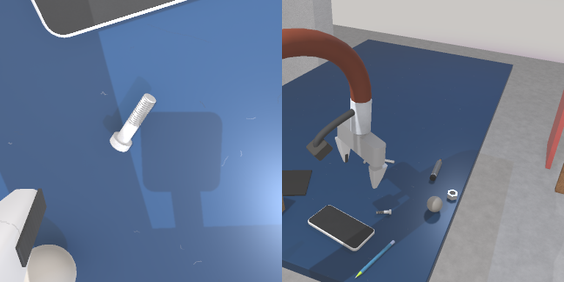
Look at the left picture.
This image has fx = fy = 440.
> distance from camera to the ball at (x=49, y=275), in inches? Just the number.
11.5
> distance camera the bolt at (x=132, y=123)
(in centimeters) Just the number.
25.5
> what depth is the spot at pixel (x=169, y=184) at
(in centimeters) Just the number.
29.0
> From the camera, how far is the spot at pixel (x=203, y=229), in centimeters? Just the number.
31.1
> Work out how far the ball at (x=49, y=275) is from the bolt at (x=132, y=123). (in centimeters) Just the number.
11.6
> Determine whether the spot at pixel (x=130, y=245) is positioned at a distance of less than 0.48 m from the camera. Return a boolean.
true
